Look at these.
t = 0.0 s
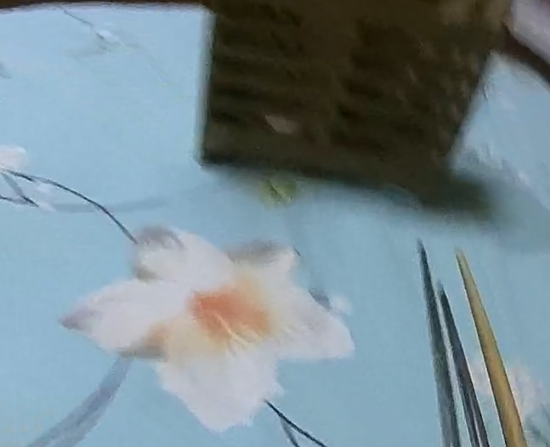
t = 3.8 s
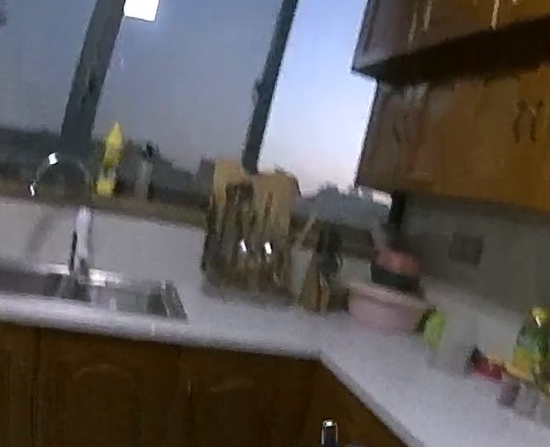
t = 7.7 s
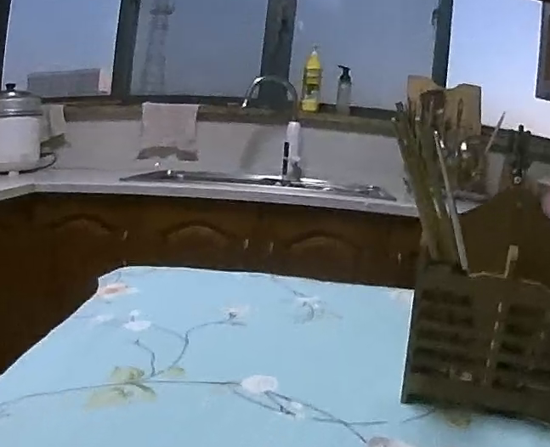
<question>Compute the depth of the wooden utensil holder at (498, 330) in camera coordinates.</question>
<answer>about 36.9 centimetres</answer>
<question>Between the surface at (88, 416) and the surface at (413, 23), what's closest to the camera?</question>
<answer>the surface at (88, 416)</answer>
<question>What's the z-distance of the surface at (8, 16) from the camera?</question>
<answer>about 214.3 centimetres</answer>
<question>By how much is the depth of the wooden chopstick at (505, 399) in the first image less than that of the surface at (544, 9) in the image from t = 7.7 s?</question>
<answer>166.1 centimetres</answer>
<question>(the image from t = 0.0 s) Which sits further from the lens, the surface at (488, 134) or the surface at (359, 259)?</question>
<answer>the surface at (488, 134)</answer>
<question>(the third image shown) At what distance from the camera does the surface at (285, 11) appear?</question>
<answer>about 207.1 centimetres</answer>
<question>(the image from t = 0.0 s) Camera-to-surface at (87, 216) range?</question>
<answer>about 24.9 centimetres</answer>
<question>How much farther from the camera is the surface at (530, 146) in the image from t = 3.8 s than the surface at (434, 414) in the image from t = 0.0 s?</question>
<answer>93.1 centimetres</answer>
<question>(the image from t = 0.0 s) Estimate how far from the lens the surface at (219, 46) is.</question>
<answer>about 26.2 centimetres</answer>
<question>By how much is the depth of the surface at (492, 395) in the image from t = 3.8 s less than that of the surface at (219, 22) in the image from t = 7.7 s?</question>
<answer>90.8 centimetres</answer>
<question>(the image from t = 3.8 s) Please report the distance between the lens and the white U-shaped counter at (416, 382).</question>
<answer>about 117.8 centimetres</answer>
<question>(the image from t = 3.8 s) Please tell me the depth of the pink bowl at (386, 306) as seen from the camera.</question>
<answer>about 167.2 centimetres</answer>
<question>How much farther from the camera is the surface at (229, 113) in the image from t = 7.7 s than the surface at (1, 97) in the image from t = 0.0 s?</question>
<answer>161.8 centimetres</answer>
